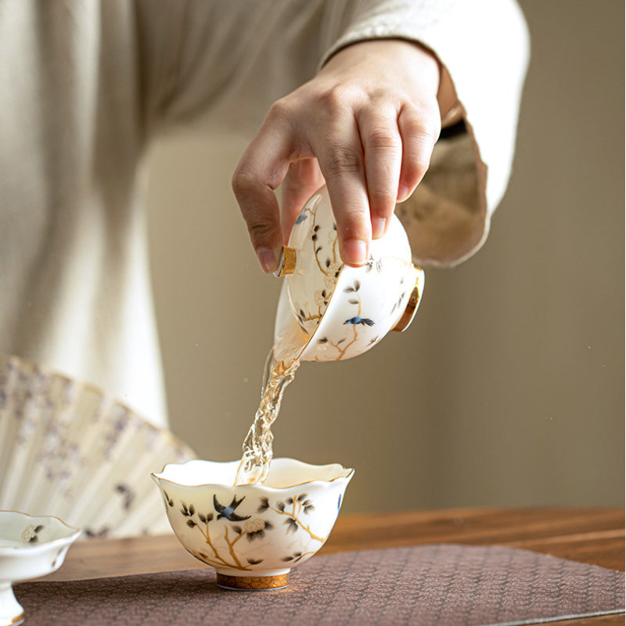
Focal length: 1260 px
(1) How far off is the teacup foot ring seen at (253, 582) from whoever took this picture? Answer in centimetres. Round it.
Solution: 59 cm
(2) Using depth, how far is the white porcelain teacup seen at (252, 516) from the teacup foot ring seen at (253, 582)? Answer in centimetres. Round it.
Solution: 4 cm
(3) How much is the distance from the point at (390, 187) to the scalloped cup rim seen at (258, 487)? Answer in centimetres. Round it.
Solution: 15 cm
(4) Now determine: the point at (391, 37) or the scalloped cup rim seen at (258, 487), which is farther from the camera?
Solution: the point at (391, 37)
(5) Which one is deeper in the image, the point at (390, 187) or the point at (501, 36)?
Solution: the point at (501, 36)
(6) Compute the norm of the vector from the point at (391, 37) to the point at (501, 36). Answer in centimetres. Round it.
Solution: 13 cm
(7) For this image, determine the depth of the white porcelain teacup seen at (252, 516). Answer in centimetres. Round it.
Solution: 57 cm
